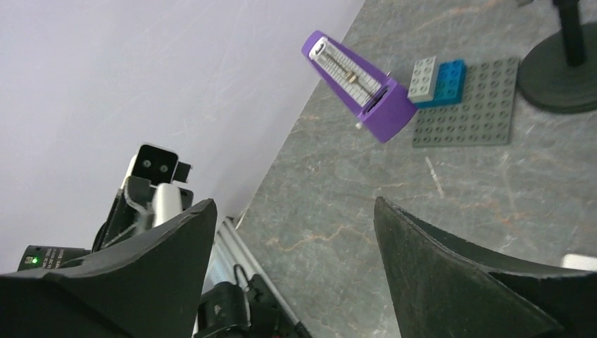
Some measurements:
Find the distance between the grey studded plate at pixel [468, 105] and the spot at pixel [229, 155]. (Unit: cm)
About 50.9 centimeters

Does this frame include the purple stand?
Yep

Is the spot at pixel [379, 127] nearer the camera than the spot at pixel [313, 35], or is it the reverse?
The spot at pixel [313, 35]

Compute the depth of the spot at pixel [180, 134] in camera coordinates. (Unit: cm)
About 65.4 centimeters

